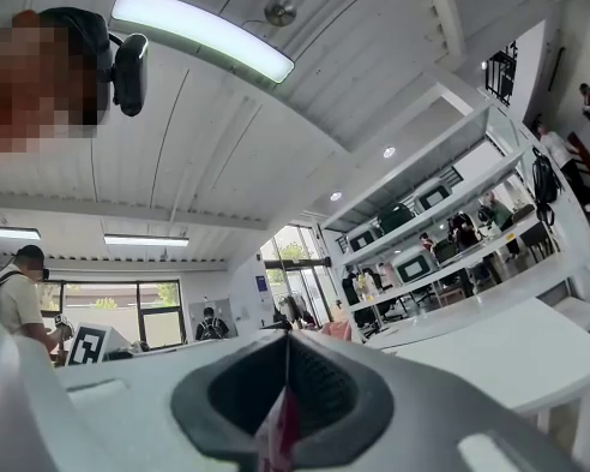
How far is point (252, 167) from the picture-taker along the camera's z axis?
225.7 cm

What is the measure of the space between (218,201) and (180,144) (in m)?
1.07

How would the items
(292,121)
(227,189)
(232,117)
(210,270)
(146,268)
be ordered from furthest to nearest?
(210,270) → (146,268) → (227,189) → (292,121) → (232,117)

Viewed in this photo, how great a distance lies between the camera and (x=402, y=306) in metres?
3.50

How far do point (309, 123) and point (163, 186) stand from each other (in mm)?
1907

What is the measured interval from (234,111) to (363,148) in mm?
1606

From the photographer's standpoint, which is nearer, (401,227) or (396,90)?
(401,227)

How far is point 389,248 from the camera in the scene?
1.88 meters

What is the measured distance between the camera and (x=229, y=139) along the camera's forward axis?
5.898 ft

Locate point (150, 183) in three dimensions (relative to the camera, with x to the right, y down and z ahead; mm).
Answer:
(-1761, -661, 1824)

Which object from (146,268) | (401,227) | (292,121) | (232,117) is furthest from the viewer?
(146,268)

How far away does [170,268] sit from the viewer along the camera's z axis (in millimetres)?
3547

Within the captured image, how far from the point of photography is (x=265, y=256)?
579.7 cm

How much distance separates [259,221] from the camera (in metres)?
3.45

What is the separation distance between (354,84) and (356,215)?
1.45 meters

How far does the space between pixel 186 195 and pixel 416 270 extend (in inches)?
108.55

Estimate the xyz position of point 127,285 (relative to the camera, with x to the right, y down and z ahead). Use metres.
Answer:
(-3.616, 1.044, 2.989)

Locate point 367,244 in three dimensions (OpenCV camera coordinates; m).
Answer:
(0.702, 0.079, 1.693)

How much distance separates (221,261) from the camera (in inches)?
178.51

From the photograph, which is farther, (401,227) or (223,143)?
(223,143)

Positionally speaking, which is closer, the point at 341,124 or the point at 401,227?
the point at 401,227

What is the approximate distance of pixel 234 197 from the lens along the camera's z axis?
2645 mm

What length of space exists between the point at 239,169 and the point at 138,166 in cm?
120.8
